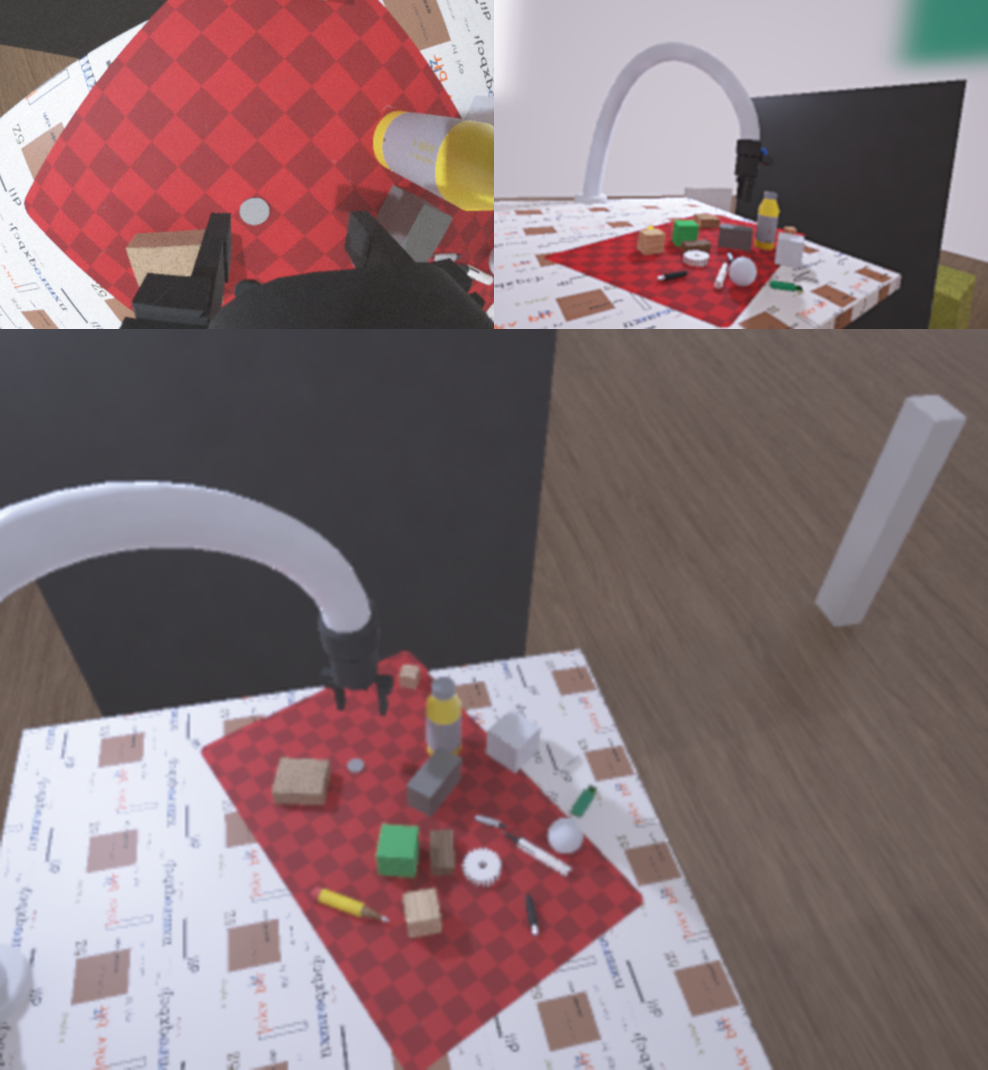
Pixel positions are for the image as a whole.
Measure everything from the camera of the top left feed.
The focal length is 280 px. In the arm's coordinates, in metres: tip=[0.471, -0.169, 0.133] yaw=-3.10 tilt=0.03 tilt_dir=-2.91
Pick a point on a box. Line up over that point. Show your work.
Box: at (165, 253)
Where the gripper would land: (269, 174)
Error right in the image ≈ -0.073 m
Error up in the image ≈ -0.050 m
Image right, in the arm's axes = (cos(yaw), sin(yaw)) = (cos(-3.10), sin(-3.10)) = (-0.999, -0.042)
Image up, in the arm's axes = (-sin(yaw), cos(yaw)) = (0.042, -0.999)
Move = error right × image right + error up × image up = -0.073 × (-0.999, -0.042) + (-0.050) × (0.042, -0.999) = (0.071, 0.053) m
New position = tip + move = (0.471, -0.169) + (0.071, 0.053) = (0.542, -0.116) m
Distance to move = √(0.071² + 0.053²) = 0.089 m
Already lined up (within 0.02 m)? 0.089 ≥ 0.02, so no
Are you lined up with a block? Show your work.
Block: at (413, 223)
Where the gripper would land: (269, 174)
Error right in the image ≈ 0.095 m
Error up in the image ≈ -0.024 m
Image right, in the arm's axes = (cos(yaw), sin(yaw)) = (cos(-3.10), sin(-3.10)) = (-0.999, -0.042)
Image up, in the arm's axes = (-sin(yaw), cos(yaw)) = (0.042, -0.999)
Move = error right × image right + error up × image up = 0.095 × (-0.999, -0.042) + (-0.024) × (0.042, -0.999) = (-0.096, 0.020) m
New position = tip + move = (0.471, -0.169) + (-0.096, 0.020) = (0.375, -0.149) m
Distance to move = √((-0.096)² + 0.020²) = 0.098 m
Lined up (within 0.02 m)? 0.098 ≥ 0.02, so no
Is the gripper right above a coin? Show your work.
Coin: at (254, 211)
Where the gripper would land: (269, 174)
Error right in the image ≈ -0.010 m
Error up in the image ≈ -0.028 m
Image right, in the arm's axes = (cos(yaw), sin(yaw)) = (cos(-3.10), sin(-3.10)) = (-0.999, -0.042)
Image up, in the arm's axes = (-sin(yaw), cos(yaw)) = (0.042, -0.999)
Move = error right × image right + error up × image up = -0.010 × (-0.999, -0.042) + (-0.028) × (0.042, -0.999) = (0.009, 0.028) m
New position = tip + move = (0.471, -0.169) + (0.009, 0.028) = (0.480, -0.141) m
Distance to move = √(0.009² + 0.028²) = 0.029 m
Lined up (within 0.02 m)? 0.029 ≥ 0.02, so no
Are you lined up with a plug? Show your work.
Plug: at (446, 255)
Where the gripper would land: (269, 174)
Error right in the image ≈ 0.179 m
Error up in the image ≈ -0.085 m
Image right, in the arm's axes = (cos(yaw), sin(yaw)) = (cos(-3.10), sin(-3.10)) = (-0.999, -0.042)
Image up, in the arm's axes = (-sin(yaw), cos(yaw)) = (0.042, -0.999)
Move = error right × image right + error up × image up = 0.179 × (-0.999, -0.042) + (-0.085) × (0.042, -0.999) = (-0.182, 0.077) m
New position = tip + move = (0.471, -0.169) + (-0.182, 0.077) = (0.289, -0.092) m
Distance to move = √((-0.182)² + 0.077²) = 0.198 m
Lined up (within 0.02 m)? 0.198 ≥ 0.02, so no
